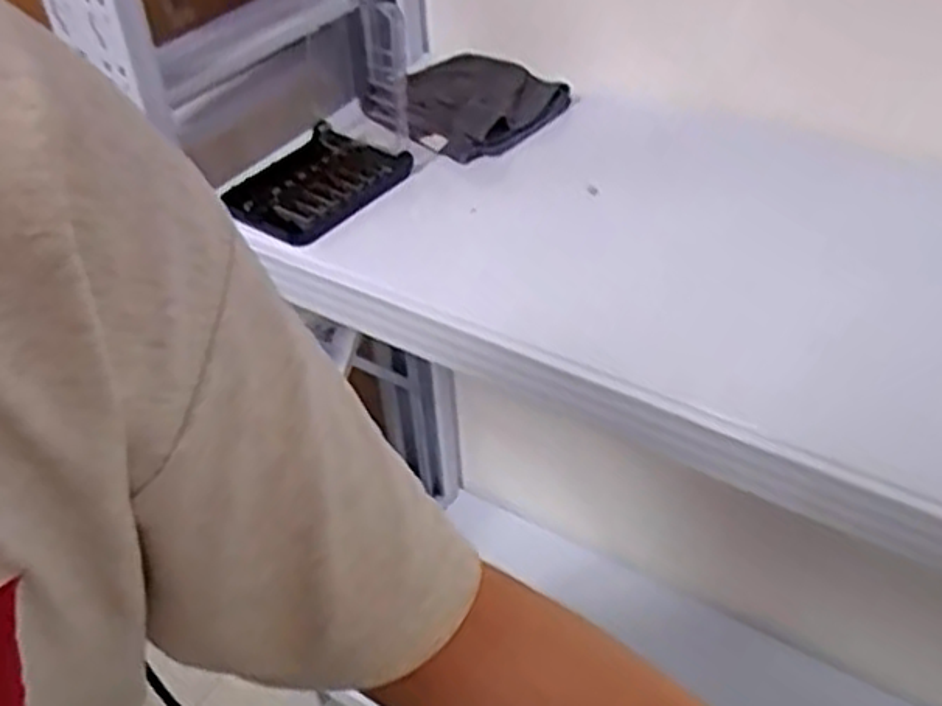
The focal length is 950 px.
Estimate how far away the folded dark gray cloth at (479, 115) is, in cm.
99.4
